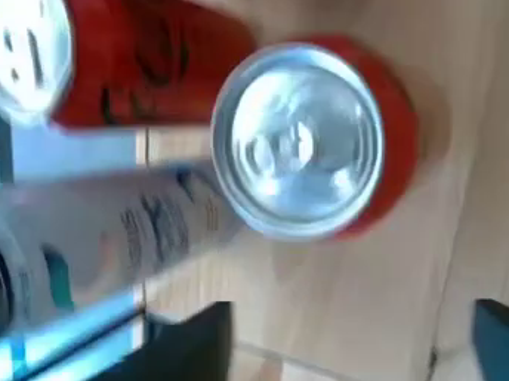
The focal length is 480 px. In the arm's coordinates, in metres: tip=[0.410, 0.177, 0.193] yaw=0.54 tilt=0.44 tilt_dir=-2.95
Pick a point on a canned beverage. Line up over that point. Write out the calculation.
Canned beverage: at (19, 251)
Where the gripper would land: (455, 222)
Offset right in the image ≈ -0.115 m
Offset up in the image ≈ 0.007 m (measured in the arm's xy plane; from this camera angle, the point appears below the landing spot)
Image right, in the arm's axes = (cos(yaw), sin(yaw)) = (cos(0.54), sin(0.54)) = (0.858, 0.514)
Image up, in the arm's axes = (-sin(yaw), cos(yaw)) = (-0.514, 0.858)
Move = offset right · image right + offset up · image up = -0.115 · (0.858, 0.514) + 0.007 · (-0.514, 0.858) = (-0.102, -0.053) m
Target = tip + move = (0.410, 0.177) + (-0.102, -0.053) = (0.308, 0.124) m
Distance to move = √((-0.102)² + (-0.053)²) = 0.115 m
Lined up before the move (within 0.02 m)? 0.115 ≥ 0.02, so no
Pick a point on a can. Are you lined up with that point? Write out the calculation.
Can: at (315, 123)
Where the gripper would land: (455, 222)
Offset right in the image ≈ -0.023 m
Offset up in the image ≈ 0.045 m
Image right, in the arm's axes = (cos(yaw), sin(yaw)) = (cos(0.54), sin(0.54)) = (0.858, 0.514)
Image up, in the arm's axes = (-sin(yaw), cos(yaw)) = (-0.514, 0.858)
Move = offset right · image right + offset up · image up = -0.023 · (0.858, 0.514) + 0.045 · (-0.514, 0.858) = (-0.043, 0.027) m
Target = tip + move = (0.410, 0.177) + (-0.043, 0.027) = (0.367, 0.204) m
Distance to move = √((-0.043)² + 0.027²) = 0.051 m
Lined up (within 0.02 m)? 0.051 ≥ 0.02, so no
